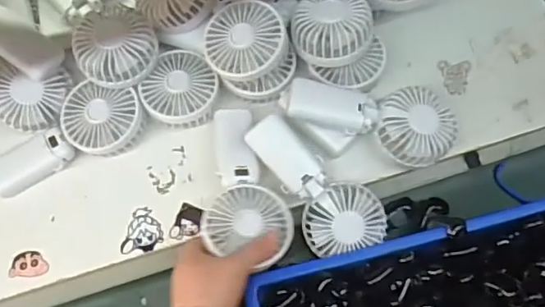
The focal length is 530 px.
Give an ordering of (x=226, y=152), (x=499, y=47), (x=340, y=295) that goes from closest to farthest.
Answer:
(x=340, y=295), (x=226, y=152), (x=499, y=47)

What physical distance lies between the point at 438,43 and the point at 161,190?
14.48 inches

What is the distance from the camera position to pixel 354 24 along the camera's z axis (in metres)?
0.55

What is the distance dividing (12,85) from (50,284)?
0.717 ft

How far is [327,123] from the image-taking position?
56.6cm

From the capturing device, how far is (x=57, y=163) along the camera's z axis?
22.87 inches

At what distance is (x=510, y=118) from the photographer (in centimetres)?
60.9

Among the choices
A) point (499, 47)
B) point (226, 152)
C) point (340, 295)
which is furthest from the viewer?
point (499, 47)

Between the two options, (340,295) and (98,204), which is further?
(98,204)

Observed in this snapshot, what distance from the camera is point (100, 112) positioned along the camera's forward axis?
579mm

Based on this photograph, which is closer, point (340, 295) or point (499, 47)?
point (340, 295)

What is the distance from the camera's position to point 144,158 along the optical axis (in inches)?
23.78

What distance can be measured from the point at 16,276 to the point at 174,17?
0.32m

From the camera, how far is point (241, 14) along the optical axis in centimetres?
56.2

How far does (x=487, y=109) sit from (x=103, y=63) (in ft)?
1.42

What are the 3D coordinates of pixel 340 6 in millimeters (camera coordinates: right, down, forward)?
(71, -154, 558)

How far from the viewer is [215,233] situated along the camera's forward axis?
518mm

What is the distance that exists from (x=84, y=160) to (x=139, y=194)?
7.6 centimetres

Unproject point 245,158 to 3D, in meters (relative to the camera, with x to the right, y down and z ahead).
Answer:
(-0.029, 0.005, 0.564)

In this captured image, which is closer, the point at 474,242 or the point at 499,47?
the point at 474,242

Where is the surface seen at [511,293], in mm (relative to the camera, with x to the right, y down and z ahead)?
(239, 140, 531)

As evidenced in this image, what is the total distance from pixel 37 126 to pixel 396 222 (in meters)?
0.41

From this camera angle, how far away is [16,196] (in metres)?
0.58
